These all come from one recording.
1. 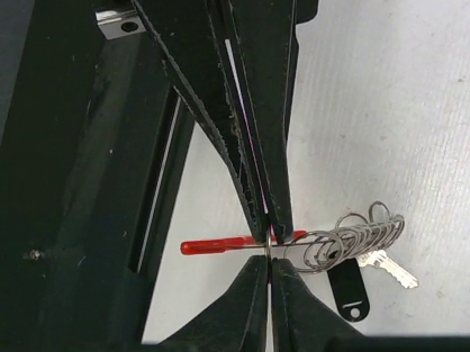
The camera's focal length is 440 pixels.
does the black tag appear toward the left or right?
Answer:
right
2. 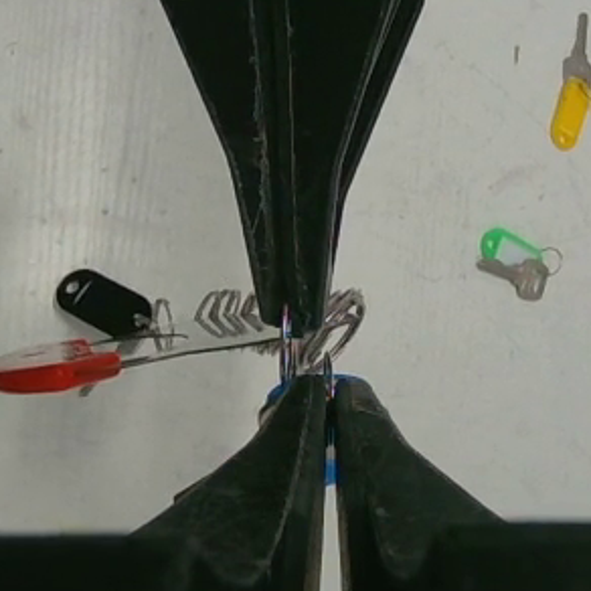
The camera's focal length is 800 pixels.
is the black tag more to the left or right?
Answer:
left
